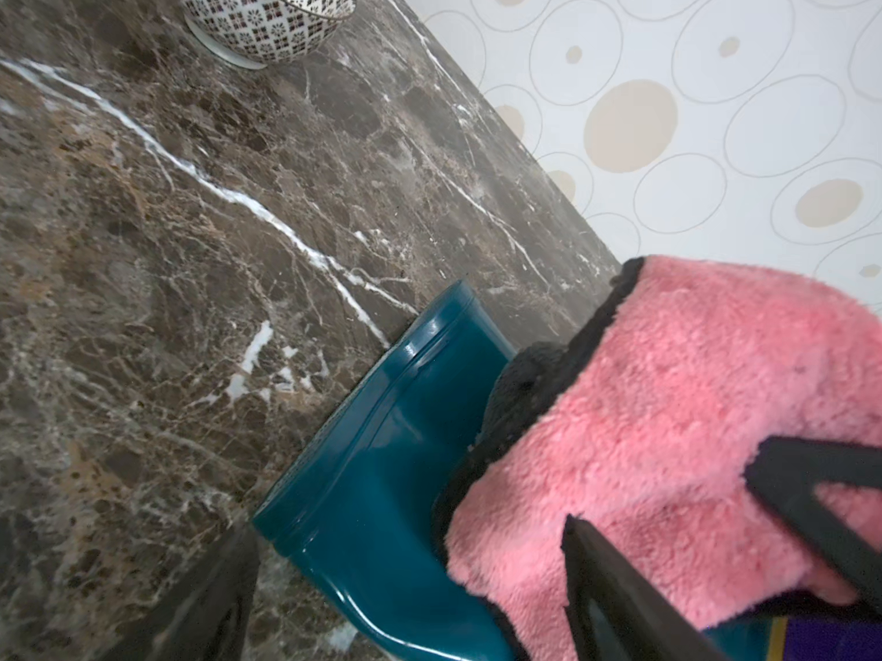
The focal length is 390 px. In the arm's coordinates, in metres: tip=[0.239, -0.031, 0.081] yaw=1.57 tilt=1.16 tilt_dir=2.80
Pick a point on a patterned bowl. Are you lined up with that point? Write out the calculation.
Patterned bowl: pixel (258, 21)
Spot straight below the gripper: (295, 558)
Error right in the image ≈ -0.072 m
Error up in the image ≈ 0.221 m
Image right, in the arm's axes = (cos(yaw), sin(yaw)) = (cos(1.57), sin(1.57)) = (0.001, 1.000)
Image up, in the arm's axes = (-sin(yaw), cos(yaw)) = (-1.000, 0.001)
Move = error right × image right + error up × image up = -0.072 × (0.001, 1.000) + 0.221 × (-1.000, 0.001) = (-0.221, -0.072) m
Goal = tip + move = (0.239, -0.031) + (-0.221, -0.072) = (0.018, -0.103) m
Length of the move = √((-0.221)² + (-0.072)²) = 0.232 m
Lined up (within 0.02 m)? 0.232 ≥ 0.02, so no
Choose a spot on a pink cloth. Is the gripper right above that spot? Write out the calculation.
Pink cloth: pixel (737, 353)
Spot straight below the gripper: (295, 558)
Error right in the image ≈ 0.068 m
Error up in the image ≈ 0.043 m
Image right, in the arm's axes = (cos(yaw), sin(yaw)) = (cos(1.57), sin(1.57)) = (0.001, 1.000)
Image up, in the arm's axes = (-sin(yaw), cos(yaw)) = (-1.000, 0.001)
Move = error right × image right + error up × image up = 0.068 × (0.001, 1.000) + 0.043 × (-1.000, 0.001) = (-0.043, 0.068) m
Goal = tip + move = (0.239, -0.031) + (-0.043, 0.068) = (0.196, 0.037) m
Length of the move = √((-0.043)² + 0.068²) = 0.080 m
Lined up (within 0.02 m)? 0.080 ≥ 0.02, so no
